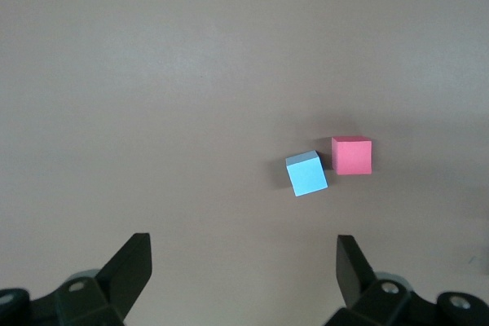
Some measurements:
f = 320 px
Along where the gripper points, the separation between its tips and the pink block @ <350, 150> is 39.0 cm.
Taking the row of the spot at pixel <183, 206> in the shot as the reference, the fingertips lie below it.
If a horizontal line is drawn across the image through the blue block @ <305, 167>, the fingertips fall below it.
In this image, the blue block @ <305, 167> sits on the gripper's right.
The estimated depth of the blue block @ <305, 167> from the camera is 55.9 cm.
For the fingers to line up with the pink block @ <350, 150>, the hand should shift 16.3 cm to the right.
